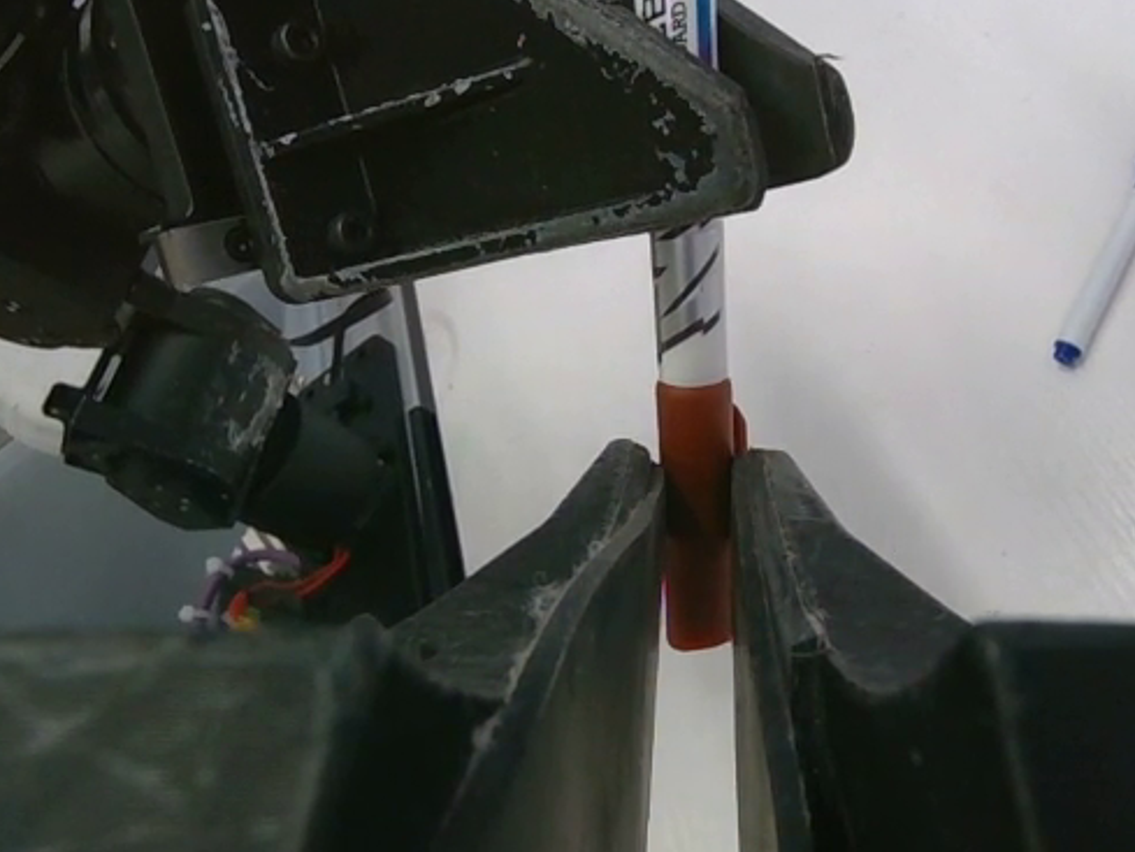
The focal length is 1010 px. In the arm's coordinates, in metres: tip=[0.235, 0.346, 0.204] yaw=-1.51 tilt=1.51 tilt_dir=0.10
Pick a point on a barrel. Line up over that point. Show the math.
Barrel: at (690, 302)
Where the gripper would land: (697, 471)
Gap right in the picture ≈ 0.013 m
Gap up in the picture ≈ 0.011 m
Picture right, in the arm's axes = (cos(yaw), sin(yaw)) = (cos(-1.51), sin(-1.51)) = (0.061, -0.998)
Picture up, in the arm's axes = (-sin(yaw), cos(yaw)) = (0.998, 0.061)
Move = gap right × picture right + gap up × picture up = 0.013 × (0.061, -0.998) + 0.011 × (0.998, 0.061) = (0.012, -0.012) m
Target = tip + move = (0.235, 0.346) + (0.012, -0.012) = (0.247, 0.334) m
Distance to move = √(0.012² + (-0.012)²) = 0.017 m
Lined up before the move (within 0.02 m)? 0.017 < 0.02, so yes
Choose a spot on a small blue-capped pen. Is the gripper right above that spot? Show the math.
Small blue-capped pen: at (1124, 237)
Where the gripper would land: (697, 471)
Gap right in the picture ≈ 0.062 m
Gap up in the picture ≈ 0.167 m
Picture right, in the arm's axes = (cos(yaw), sin(yaw)) = (cos(-1.51), sin(-1.51)) = (0.061, -0.998)
Picture up, in the arm's axes = (-sin(yaw), cos(yaw)) = (0.998, 0.061)
Move = gap right × picture right + gap up × picture up = 0.062 × (0.061, -0.998) + 0.167 × (0.998, 0.061) = (0.170, -0.052) m
Target = tip + move = (0.235, 0.346) + (0.170, -0.052) = (0.405, 0.294) m
Distance to move = √(0.170² + (-0.052)²) = 0.178 m
Lined up (within 0.02 m)? 0.178 ≥ 0.02, so no
